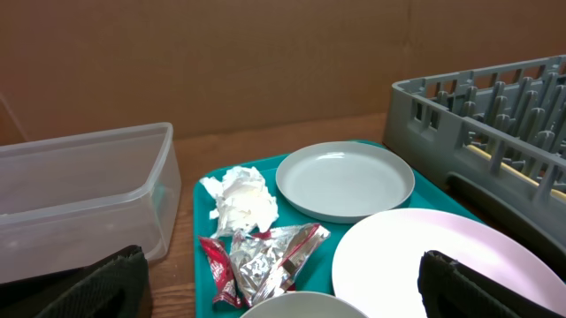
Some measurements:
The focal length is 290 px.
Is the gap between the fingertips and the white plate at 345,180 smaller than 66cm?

yep

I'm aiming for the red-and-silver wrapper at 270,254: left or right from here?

left

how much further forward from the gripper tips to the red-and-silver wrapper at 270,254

136mm

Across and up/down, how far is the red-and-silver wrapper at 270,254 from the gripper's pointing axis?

13mm to the left and 130mm down

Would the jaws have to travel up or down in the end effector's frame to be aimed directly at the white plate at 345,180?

down

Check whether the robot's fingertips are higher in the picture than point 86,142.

nope

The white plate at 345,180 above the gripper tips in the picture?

yep

